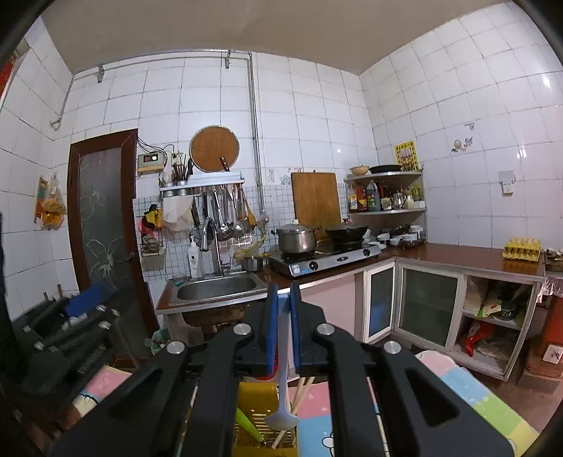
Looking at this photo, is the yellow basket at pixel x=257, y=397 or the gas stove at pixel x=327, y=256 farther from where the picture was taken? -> Comparing the gas stove at pixel x=327, y=256 and the yellow basket at pixel x=257, y=397, the more distant object is the gas stove.
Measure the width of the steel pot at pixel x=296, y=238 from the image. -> The real width of the steel pot at pixel x=296, y=238 is roughly 0.25 m.
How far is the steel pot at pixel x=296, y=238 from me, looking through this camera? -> The steel pot at pixel x=296, y=238 is at a depth of 1.31 m.
